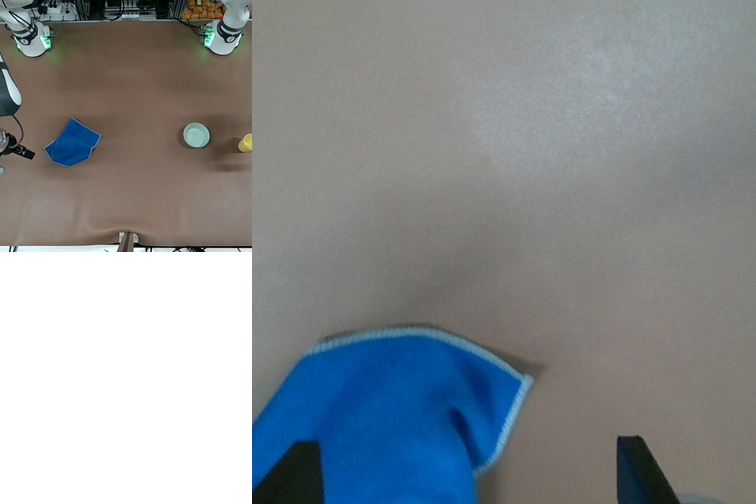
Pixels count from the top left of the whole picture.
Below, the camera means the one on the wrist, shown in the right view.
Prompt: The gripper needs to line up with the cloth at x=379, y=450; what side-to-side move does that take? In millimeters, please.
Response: 74 millimeters left

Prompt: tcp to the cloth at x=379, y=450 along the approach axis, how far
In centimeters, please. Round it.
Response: roughly 17 centimeters

